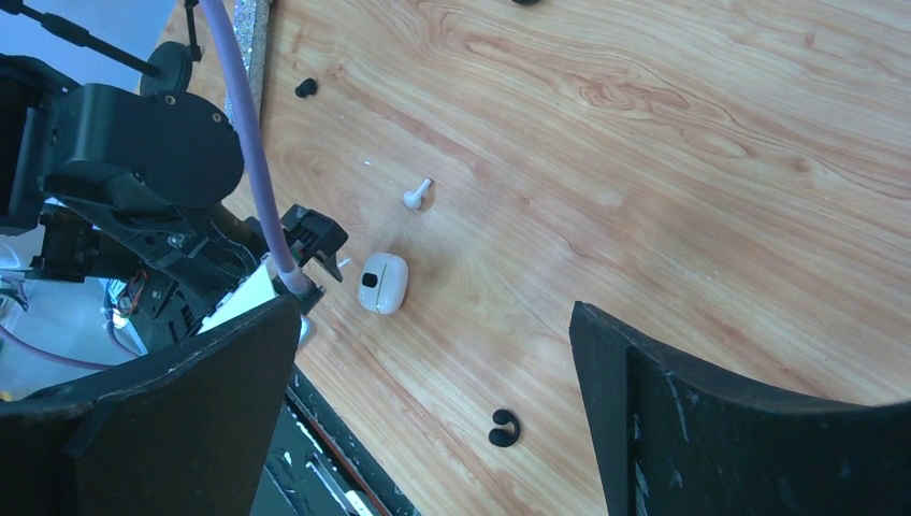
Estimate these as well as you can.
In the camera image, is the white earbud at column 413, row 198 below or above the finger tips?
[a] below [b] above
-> b
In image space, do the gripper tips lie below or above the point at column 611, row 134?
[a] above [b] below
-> b
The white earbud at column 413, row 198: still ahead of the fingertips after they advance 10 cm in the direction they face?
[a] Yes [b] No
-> a
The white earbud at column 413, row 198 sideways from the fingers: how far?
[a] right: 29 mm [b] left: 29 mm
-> b
